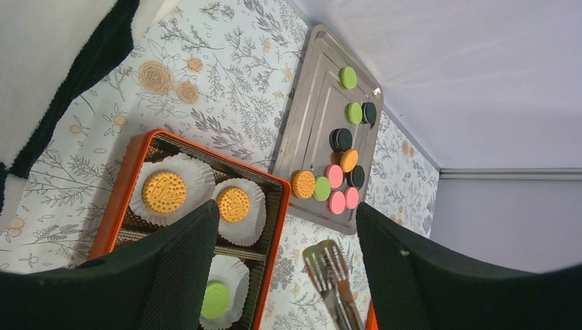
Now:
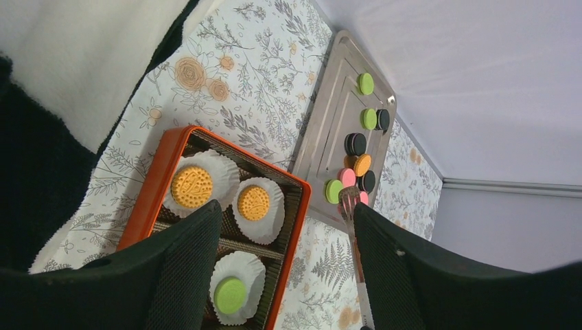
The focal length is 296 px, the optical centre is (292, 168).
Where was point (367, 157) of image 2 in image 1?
[353, 152]
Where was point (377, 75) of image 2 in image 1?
[360, 68]
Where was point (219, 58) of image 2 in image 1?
[186, 60]
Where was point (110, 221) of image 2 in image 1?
[77, 232]
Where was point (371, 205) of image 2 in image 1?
[363, 200]
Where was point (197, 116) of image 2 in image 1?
[166, 120]
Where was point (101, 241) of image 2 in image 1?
[69, 253]
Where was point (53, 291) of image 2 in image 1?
on the gripper
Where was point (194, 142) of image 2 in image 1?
[163, 147]
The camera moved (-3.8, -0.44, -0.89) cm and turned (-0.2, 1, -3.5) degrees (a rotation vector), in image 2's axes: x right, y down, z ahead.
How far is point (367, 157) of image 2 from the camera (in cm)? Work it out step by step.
Match in image 1: (353, 152)
Lens distortion: small
With the camera's turn undone = (353, 152) rotated by (0.2, -1, 3.5) degrees = (349, 155)
Shift in x = 349 − 367 = -18 px
Pixels from centre = 349 − 292 = 57 px
Depth = (focal length × move right − pixels from centre × move ahead) ÷ shift = (296 × (-3.8) − 57 × (-0.89)) ÷ (-18) = (-1124.8 − (-50.73)) ÷ (-18) = -1074.07 ÷ (-18) = 59.7 cm
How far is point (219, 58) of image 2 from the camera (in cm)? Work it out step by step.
Match in image 1: (186, 60)
Lens distortion: small
With the camera's turn undone = (186, 60) rotated by (0.2, -1, 3.5) degrees = (187, 52)
Shift in x = 187 − 219 = -32 px
Pixels from centre = 187 − 292 = -105 px
Depth = (focal length × move right − pixels from centre × move ahead) ÷ shift = (296 × (-3.8) − (-105) × (-0.89)) ÷ (-32) = (-1124.8 − 93.45) ÷ (-32) = -1218.25 ÷ (-32) = 38.1 cm
